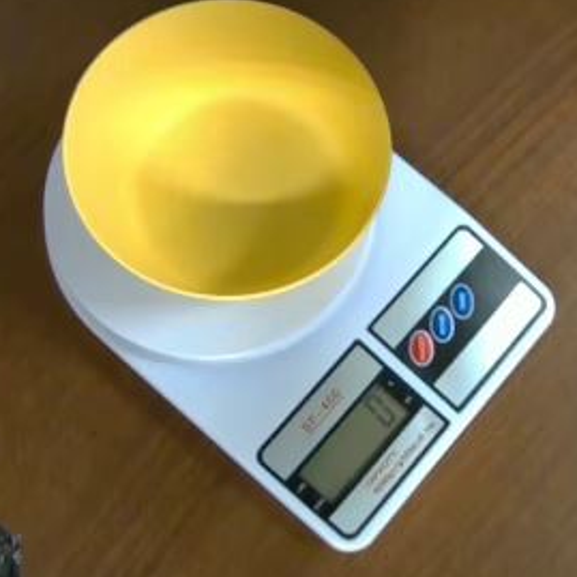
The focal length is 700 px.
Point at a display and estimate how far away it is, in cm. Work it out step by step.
Position in the image: (370, 423)
Opposite edges: (316, 488), (394, 396)
Apparent span = √((394 - 316)² + (488 - 396)²) = 121 px
Actual span ≈ 5.2 cm
Distance from the camera = focal length × actual span / apparent span = 700 × 5.2 / 121 = 30.1 cm
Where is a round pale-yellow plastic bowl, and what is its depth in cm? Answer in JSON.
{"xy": [228, 131], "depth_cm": 29.9}
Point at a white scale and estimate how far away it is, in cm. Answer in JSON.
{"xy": [333, 378], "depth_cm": 30.4}
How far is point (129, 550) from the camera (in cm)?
30.5
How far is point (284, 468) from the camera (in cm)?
29.6
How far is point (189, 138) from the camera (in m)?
0.30
